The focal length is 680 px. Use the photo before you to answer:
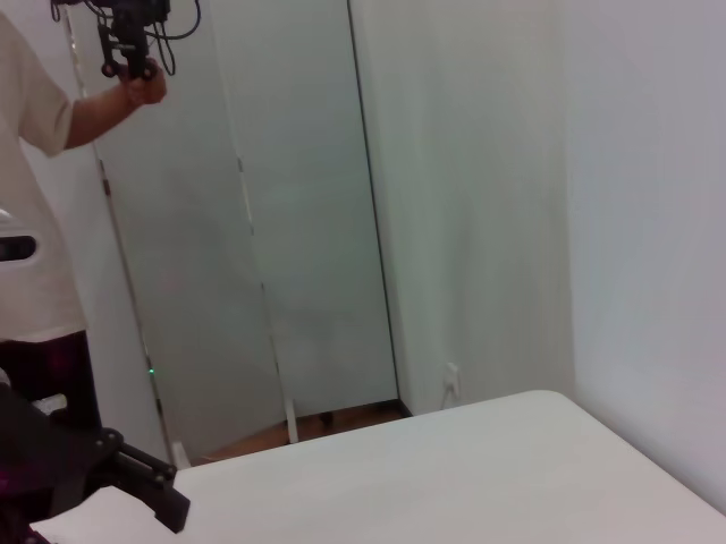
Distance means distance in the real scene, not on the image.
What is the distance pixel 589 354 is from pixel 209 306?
147.5cm

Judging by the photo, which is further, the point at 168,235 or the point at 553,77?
the point at 168,235

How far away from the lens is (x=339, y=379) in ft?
7.140

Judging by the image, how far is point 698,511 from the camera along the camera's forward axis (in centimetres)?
57.7

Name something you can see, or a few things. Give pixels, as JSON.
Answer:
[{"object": "person", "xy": [40, 227]}]

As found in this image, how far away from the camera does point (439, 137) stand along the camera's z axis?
4.455ft

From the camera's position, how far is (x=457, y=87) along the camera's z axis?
122.1 centimetres

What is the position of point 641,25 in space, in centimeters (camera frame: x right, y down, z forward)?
(21.4, -19.6, 54.7)

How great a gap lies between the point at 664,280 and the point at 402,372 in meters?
1.533

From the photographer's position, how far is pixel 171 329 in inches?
80.54

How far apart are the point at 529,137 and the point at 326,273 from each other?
113.4cm

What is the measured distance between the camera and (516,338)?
1180 mm

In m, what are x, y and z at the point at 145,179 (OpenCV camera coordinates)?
(-0.617, -0.259, 1.897)

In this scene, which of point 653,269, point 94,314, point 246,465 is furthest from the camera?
point 94,314

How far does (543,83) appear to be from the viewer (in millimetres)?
939

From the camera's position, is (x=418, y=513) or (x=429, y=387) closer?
(x=418, y=513)

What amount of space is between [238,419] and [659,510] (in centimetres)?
172.6

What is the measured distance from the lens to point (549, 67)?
92.0 cm
